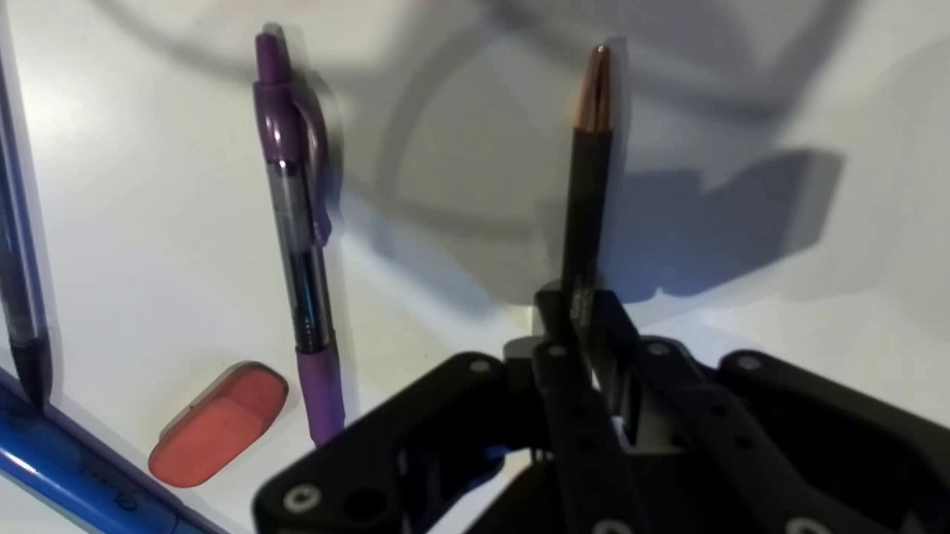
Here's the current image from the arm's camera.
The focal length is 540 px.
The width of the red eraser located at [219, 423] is 2.4 cm.
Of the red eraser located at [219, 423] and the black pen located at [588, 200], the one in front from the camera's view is the black pen.
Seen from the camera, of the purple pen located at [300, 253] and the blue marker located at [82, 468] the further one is the blue marker.
